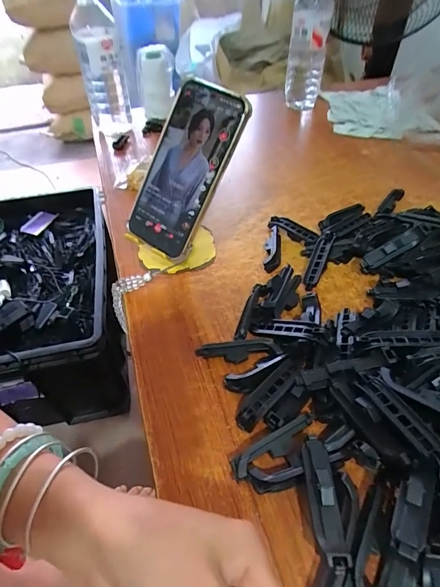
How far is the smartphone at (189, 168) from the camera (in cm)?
36.4
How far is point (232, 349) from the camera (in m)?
0.31
